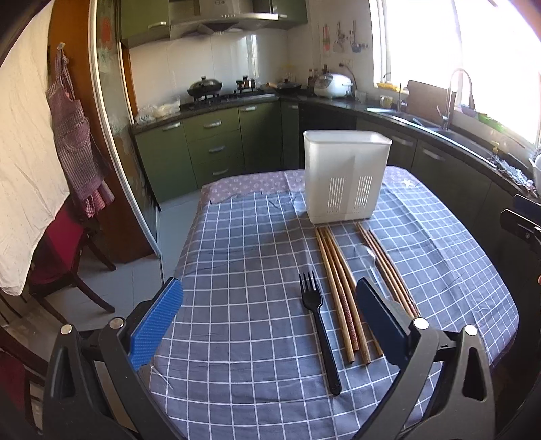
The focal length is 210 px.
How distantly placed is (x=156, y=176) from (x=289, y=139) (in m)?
1.212

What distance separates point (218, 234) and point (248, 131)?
1.545 m

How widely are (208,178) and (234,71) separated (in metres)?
1.199

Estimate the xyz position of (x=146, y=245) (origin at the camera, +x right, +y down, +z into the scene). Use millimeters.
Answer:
(-823, 160, 1230)

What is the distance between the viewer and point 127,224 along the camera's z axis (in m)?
1.094

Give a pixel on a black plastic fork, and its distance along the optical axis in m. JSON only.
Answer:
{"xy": [320, 330], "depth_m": 0.223}

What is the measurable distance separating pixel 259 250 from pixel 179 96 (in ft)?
6.676

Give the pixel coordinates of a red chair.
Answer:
[64,244]

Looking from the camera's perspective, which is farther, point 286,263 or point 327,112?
point 327,112

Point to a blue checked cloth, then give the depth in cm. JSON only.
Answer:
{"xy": [243, 271], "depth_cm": 31.0}

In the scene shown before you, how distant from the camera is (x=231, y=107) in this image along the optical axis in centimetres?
149.8

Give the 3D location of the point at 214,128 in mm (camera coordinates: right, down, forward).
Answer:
(-446, -767, 1544)

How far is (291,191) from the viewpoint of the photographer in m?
0.474

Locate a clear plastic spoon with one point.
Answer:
(370,267)

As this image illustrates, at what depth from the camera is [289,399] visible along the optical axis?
16.2 centimetres

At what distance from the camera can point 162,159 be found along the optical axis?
1486mm

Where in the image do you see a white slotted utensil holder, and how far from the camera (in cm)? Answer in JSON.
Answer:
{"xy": [347, 176], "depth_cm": 31.5}

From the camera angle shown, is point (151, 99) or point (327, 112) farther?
point (151, 99)

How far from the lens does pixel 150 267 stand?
1.237 meters

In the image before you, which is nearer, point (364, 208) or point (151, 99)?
point (364, 208)

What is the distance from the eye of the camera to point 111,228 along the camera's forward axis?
1073mm

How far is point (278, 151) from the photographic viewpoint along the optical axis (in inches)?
77.05
